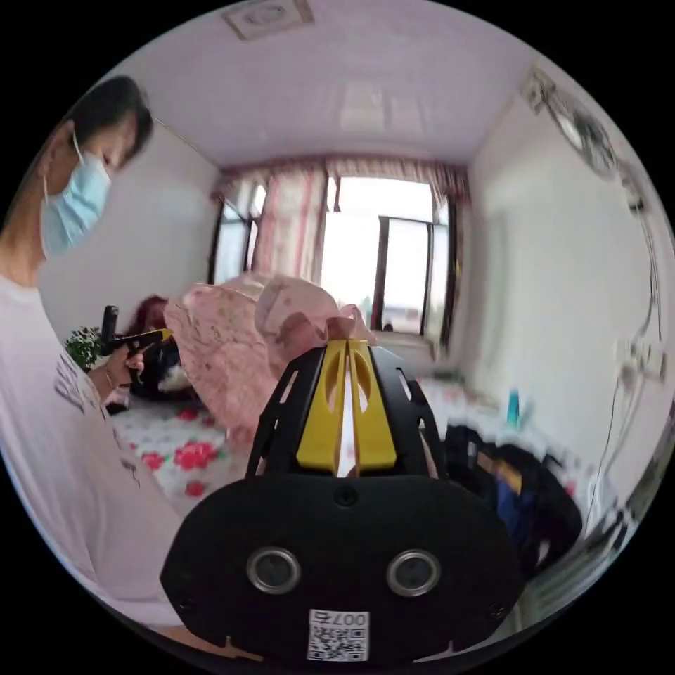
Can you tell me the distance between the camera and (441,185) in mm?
1704

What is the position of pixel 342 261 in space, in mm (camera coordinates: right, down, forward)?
(42, -967, 2189)

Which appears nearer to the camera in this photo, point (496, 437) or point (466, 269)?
point (496, 437)

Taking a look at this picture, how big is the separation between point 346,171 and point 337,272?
4.046 ft

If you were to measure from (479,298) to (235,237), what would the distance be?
2.834m

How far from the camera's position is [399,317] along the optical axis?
2278 millimetres

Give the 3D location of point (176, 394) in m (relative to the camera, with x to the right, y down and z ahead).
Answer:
(-1.000, 0.307, 0.953)

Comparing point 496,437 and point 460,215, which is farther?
point 460,215

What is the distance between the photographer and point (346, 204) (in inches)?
80.48

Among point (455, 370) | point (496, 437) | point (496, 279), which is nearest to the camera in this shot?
point (496, 437)

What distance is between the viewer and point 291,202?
1.887m

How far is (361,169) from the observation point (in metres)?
1.719

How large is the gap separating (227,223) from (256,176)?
745 mm

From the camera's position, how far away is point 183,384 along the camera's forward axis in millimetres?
947

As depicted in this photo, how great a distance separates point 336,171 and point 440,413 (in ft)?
8.633

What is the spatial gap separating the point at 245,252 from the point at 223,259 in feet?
1.081

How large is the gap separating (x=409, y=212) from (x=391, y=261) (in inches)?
27.12

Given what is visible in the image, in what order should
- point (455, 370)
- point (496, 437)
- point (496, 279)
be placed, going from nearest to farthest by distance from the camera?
point (496, 437) → point (496, 279) → point (455, 370)

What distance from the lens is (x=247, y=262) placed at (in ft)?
7.067

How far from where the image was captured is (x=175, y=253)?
1606 millimetres

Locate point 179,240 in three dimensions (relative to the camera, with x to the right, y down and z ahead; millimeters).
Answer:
(-1802, -1174, 1614)

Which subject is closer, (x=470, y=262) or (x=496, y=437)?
(x=496, y=437)

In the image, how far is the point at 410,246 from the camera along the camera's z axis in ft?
6.904
